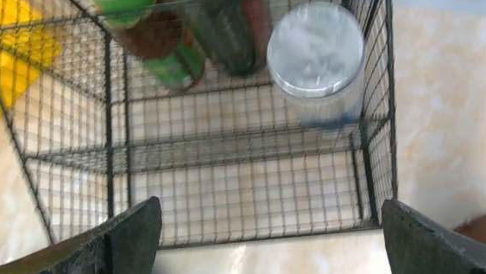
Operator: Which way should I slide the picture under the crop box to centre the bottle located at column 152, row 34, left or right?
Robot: Right.
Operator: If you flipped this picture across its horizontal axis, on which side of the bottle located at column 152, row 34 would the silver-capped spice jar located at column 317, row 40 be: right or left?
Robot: Right.
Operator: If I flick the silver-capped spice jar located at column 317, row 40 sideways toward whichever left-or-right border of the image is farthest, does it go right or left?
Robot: Left.
